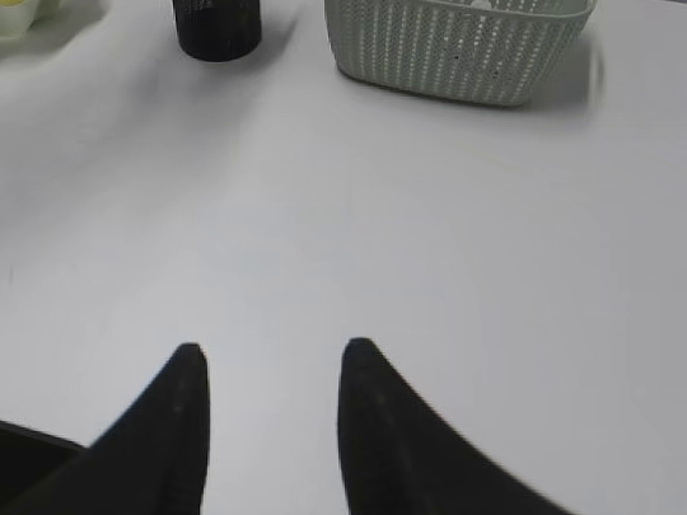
gripper move toward the basket located at 462,40 - 0.142 m right, then 0.031 m up, then 0.378 m forward
